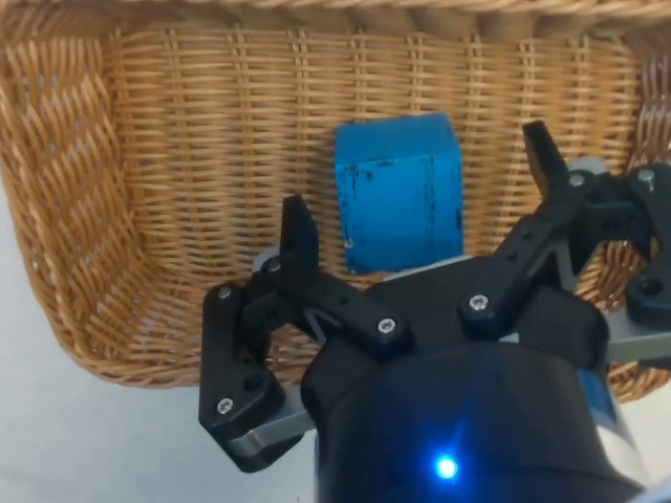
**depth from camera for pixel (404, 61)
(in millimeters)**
279 millimeters.

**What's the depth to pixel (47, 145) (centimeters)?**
26.2 centimeters.

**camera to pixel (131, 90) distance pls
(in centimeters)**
28.8 centimeters.

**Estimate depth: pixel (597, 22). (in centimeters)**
24.0 centimeters.

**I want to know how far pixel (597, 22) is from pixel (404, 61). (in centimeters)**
7.8 centimeters.

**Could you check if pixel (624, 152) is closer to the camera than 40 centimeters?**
Yes.

